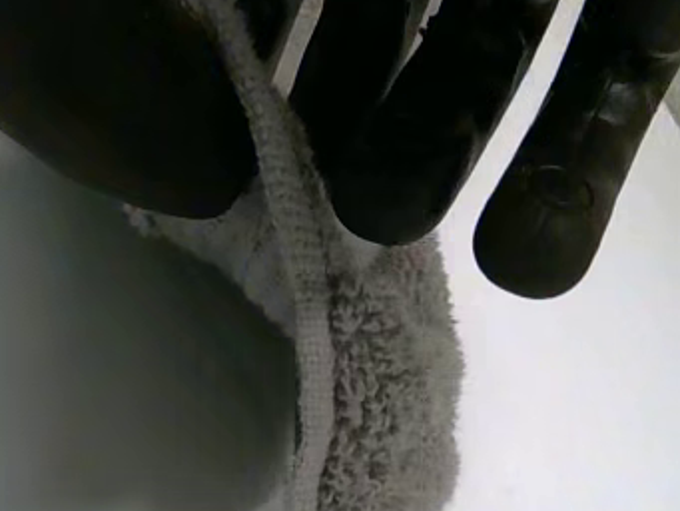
Question: Is the point at 467,466 set back farther from the camera than the point at 36,474? (yes/no)
Answer: yes

Question: Give the depth of the point at 637,210 relative to the camera. Answer in centimeters. Reply in plain English.
Answer: The point at 637,210 has a depth from the camera of 44.5 centimetres.

Question: the depth at the point at 507,494? Answer in centimeters. Reply in plain English.
Answer: Looking through the camera, the point at 507,494 is about 23.2 centimetres away.

Question: Does the point at 124,432 lie beyond 29 centimetres of the camera? (yes/no)
Answer: no

Question: What distance separates the point at 98,334 from the camera? Answer in centimeters. Reply in plain English.
Answer: The camera is separated from the point at 98,334 by 15.8 centimetres.

